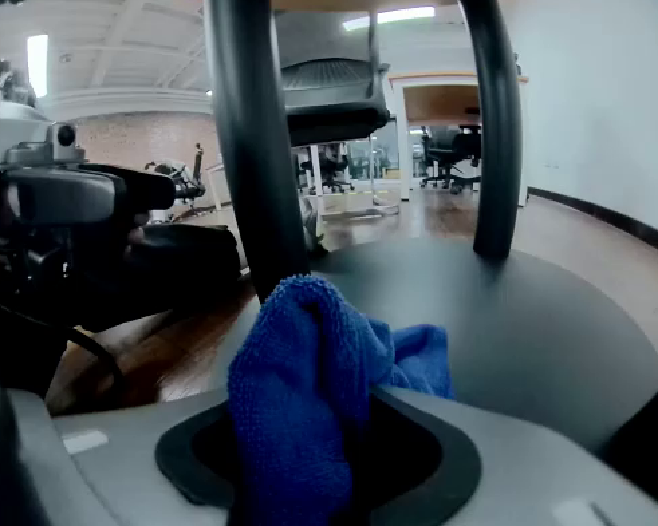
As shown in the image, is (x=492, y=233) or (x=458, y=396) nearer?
(x=458, y=396)

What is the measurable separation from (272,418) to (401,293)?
234 mm

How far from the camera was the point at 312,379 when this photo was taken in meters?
0.075

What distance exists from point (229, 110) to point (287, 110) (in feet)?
2.235

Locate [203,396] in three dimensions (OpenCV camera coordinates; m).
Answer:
(-0.053, 0.056, 0.066)

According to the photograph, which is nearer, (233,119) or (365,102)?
(233,119)

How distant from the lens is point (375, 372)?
8.7 centimetres

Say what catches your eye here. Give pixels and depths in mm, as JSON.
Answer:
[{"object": "desk leg", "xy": [249, 122], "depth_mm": 171}, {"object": "blue cloth", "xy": [296, 406], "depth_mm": 67}]

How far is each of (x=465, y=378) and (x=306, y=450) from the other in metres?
0.143

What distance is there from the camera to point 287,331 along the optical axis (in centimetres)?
7.5

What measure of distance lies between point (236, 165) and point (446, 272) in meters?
0.320

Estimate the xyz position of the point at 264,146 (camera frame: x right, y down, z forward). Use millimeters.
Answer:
(-60, -114, 182)

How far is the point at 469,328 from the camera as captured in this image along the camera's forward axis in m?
0.184

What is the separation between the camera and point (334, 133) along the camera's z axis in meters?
0.871

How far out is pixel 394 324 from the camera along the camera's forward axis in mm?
209

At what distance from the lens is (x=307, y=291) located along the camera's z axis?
0.082 meters

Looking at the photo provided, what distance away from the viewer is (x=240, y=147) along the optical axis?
0.178 meters
